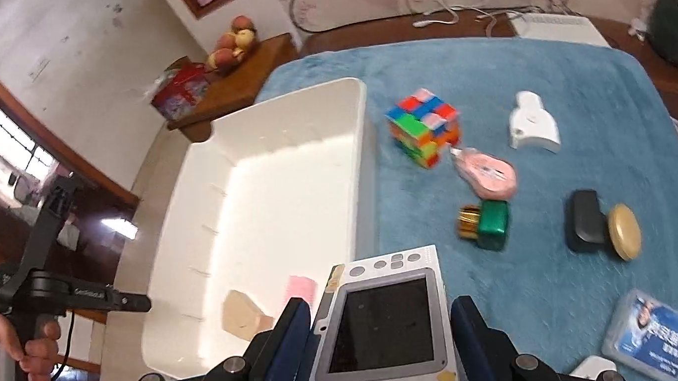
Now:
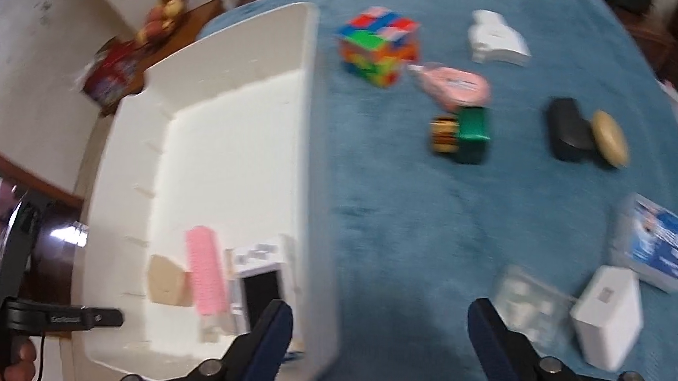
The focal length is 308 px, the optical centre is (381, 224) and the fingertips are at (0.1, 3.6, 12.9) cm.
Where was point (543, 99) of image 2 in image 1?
[567, 188]
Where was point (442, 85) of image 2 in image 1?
[475, 173]
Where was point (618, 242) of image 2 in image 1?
[613, 333]
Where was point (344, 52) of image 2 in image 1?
[392, 130]
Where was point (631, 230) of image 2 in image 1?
[625, 324]
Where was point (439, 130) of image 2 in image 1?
[464, 219]
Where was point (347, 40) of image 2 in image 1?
[394, 123]
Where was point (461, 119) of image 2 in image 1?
[482, 212]
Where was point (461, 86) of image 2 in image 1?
[492, 175]
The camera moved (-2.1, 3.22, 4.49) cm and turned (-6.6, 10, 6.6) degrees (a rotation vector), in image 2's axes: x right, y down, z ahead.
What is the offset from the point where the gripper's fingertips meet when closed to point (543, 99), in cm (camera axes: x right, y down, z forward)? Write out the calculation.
Same point in image 1: (567, 188)
Lens distortion: large, but it mostly cancels out here
Corrected for the turn = (567, 188) rotated by (6.6, -10, -6.6) degrees = (497, 139)
Parallax in x = 497 - 543 = -46 px
Pixels from centre = 497 - 381 = 116 px
Depth = (focal length · move right - pixels from centre · move ahead) / parallax = (308 · (-2.1) - 116 · 4.49) / (-46) = (-646.8 - 520.84) / (-46) = -1167.64 / (-46) = 25.4 cm
Right of the camera ≈ 16.0 cm
Down from the camera ≈ -12.4 cm
Offset = (right, down, depth) - fingertips = (16.0, -12.4, 25.4) - (0.1, 3.6, 12.9) = (15.9, -16.0, 12.5) cm
If I closed now, would that point be between the fingertips? no
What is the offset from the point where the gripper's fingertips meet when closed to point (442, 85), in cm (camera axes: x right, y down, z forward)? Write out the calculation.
Same point in image 1: (475, 173)
Lens distortion: too large to triangulate
Estimated depth ≈ 25.2 cm
Right of the camera ≈ 5.5 cm
Down from the camera ≈ -12.5 cm
Offset = (right, down, depth) - fingertips = (5.5, -12.5, 25.2) - (0.1, 3.6, 12.9) = (5.4, -16.1, 12.3) cm
If I closed now, would that point be between the fingertips? no
